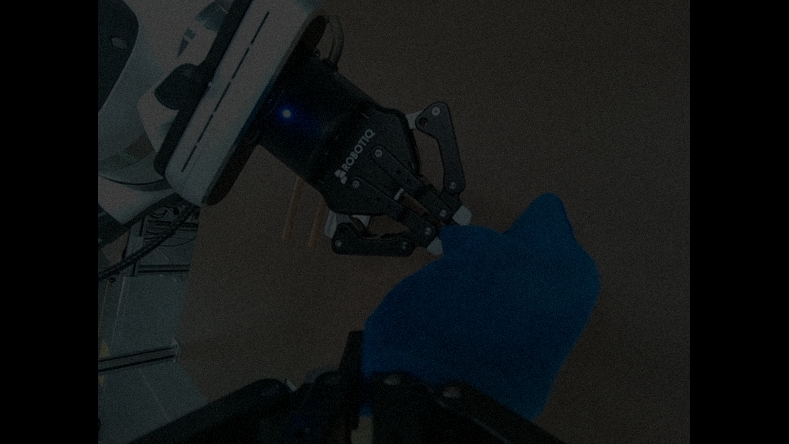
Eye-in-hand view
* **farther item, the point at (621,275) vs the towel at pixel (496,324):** the point at (621,275)
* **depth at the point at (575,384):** 45.9 cm
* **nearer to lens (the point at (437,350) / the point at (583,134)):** the point at (437,350)
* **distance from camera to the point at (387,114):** 24.0 cm
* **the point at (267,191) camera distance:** 91.4 cm
